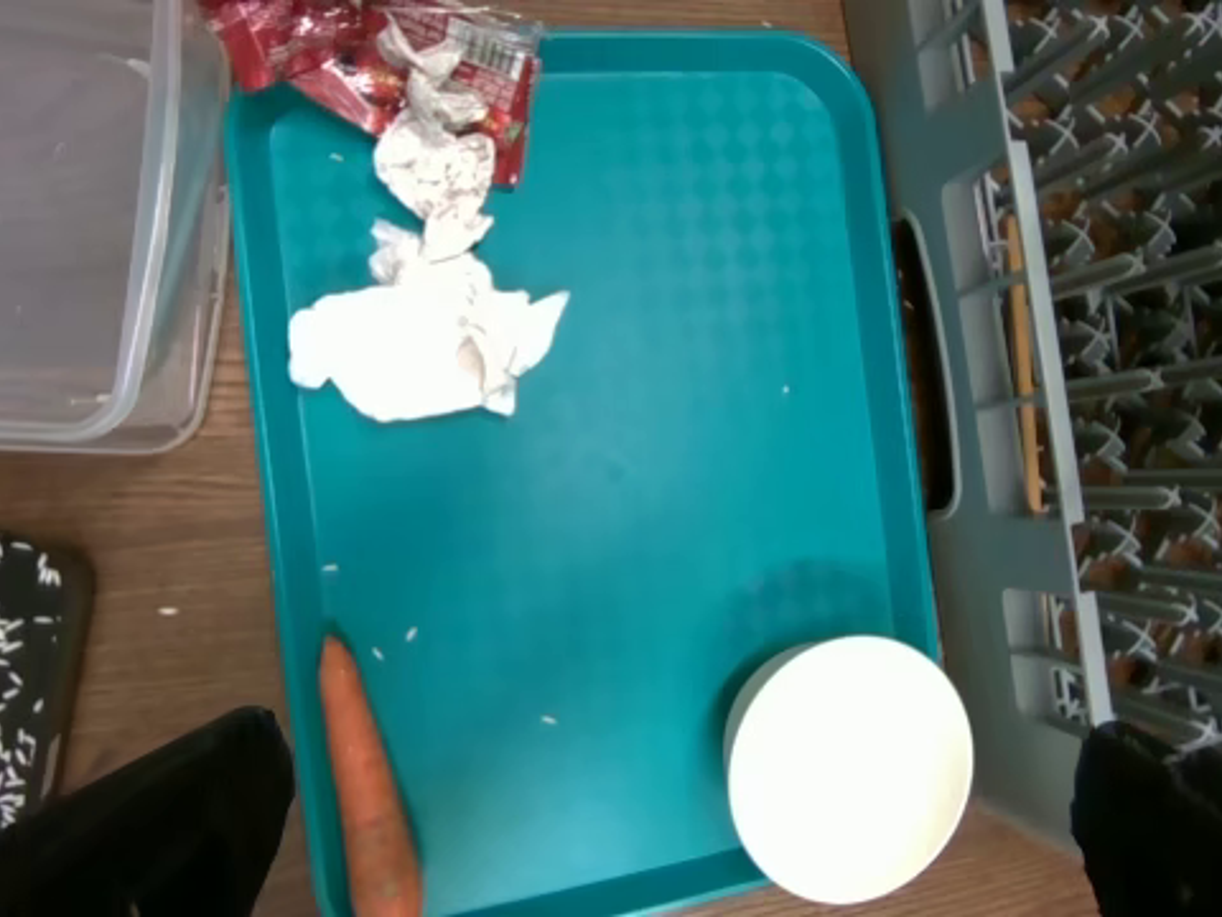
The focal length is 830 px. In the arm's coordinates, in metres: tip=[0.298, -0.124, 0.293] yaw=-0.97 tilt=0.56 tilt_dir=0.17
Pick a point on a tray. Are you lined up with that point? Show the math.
Tray: at (612, 543)
Going straight down, the gripper lands at: (520, 558)
Offset right in the picture ≈ 0.042 m
Offset up in the picture ≈ 0.006 m
Picture right, in the arm's axes = (cos(yaw), sin(yaw)) = (cos(-0.97), sin(-0.97)) = (0.565, -0.825)
Picture up, in the arm's axes = (-sin(yaw), cos(yaw)) = (0.825, 0.565)
Move = offset right * picture right + offset up * picture up = 0.042 * (0.565, -0.825) + 0.006 * (0.825, 0.565) = (0.029, -0.031) m
New position = tip + move = (0.298, -0.124) + (0.029, -0.031) = (0.327, -0.155) m
Length of the move = sqrt(0.029^2 + (-0.031)^2) = 0.042 m
Lined up (within 0.02 m)? 0.042 >= 0.02, so no
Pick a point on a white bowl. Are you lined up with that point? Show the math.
White bowl: at (849, 727)
Going straight down, the gripper lands at: (520, 558)
Offset right in the picture ≈ 0.144 m
Offset up in the picture ≈ -0.073 m
Picture right, in the arm's axes = (cos(yaw), sin(yaw)) = (cos(-0.97), sin(-0.97)) = (0.565, -0.825)
Picture up, in the arm's axes = (-sin(yaw), cos(yaw)) = (0.825, 0.565)
Move = offset right * picture right + offset up * picture up = 0.144 * (0.565, -0.825) + (-0.073) * (0.825, 0.565) = (0.021, -0.160) m
New position = tip + move = (0.298, -0.124) + (0.021, -0.160) = (0.319, -0.284) m
Length of the move = sqrt(0.021^2 + (-0.160)^2) = 0.161 m
Lined up (within 0.02 m)? 0.161 >= 0.02, so no
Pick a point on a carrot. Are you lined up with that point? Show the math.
Carrot: at (385, 877)
Going straight down, the gripper lands at: (520, 558)
Offset right in the picture ≈ -0.055 m
Offset up in the picture ≈ -0.131 m
Picture right, in the arm's axes = (cos(yaw), sin(yaw)) = (cos(-0.97), sin(-0.97)) = (0.565, -0.825)
Picture up, in the arm's axes = (-sin(yaw), cos(yaw)) = (0.825, 0.565)
Move = offset right * picture right + offset up * picture up = -0.055 * (0.565, -0.825) + (-0.131) * (0.825, 0.565) = (-0.139, -0.029) m
New position = tip + move = (0.298, -0.124) + (-0.139, -0.029) = (0.159, -0.153) m
Length of the move = sqrt((-0.139)^2 + (-0.029)^2) = 0.142 m
Lined up (within 0.02 m)? 0.142 >= 0.02, so no
